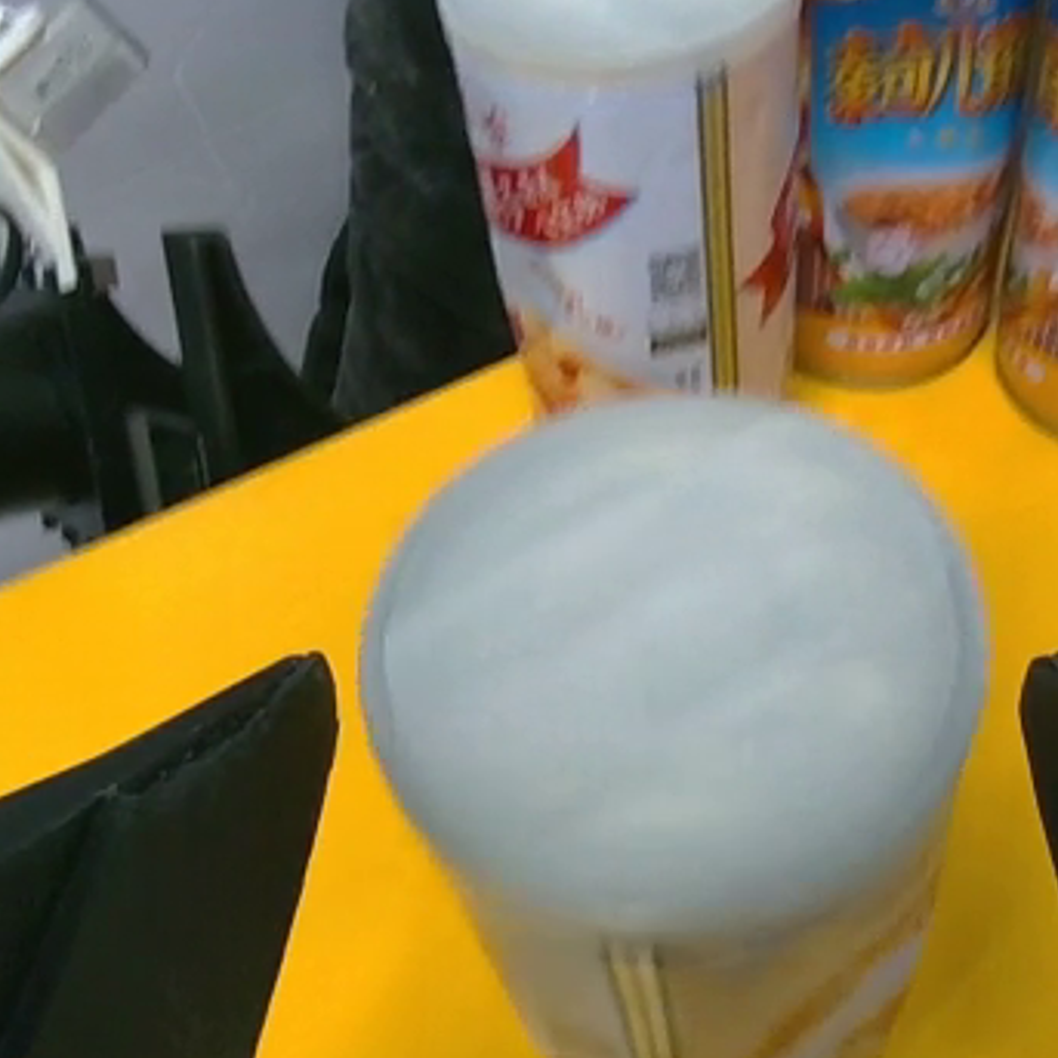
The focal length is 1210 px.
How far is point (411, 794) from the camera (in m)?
0.120
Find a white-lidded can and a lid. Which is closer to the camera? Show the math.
White-lidded can: pixel (618, 10), depth ≈ 20.6 cm
Lid: pixel (670, 649), depth ≈ 12.3 cm
Compare the depths: 12.3 < 20.6
Closer to the camera: lid
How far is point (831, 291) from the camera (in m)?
0.289
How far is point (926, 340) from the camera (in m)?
0.300
